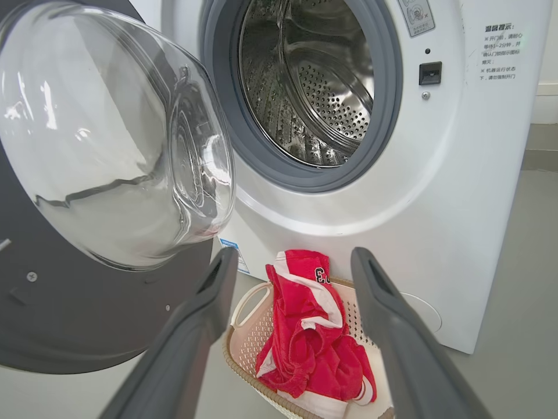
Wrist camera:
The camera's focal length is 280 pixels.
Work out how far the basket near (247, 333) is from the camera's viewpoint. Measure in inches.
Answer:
21.9 inches.
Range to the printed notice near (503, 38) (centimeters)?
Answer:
24.9 centimeters.
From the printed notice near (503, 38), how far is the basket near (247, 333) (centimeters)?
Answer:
55.6 centimeters.
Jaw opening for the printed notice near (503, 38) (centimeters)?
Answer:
3.2 centimeters.
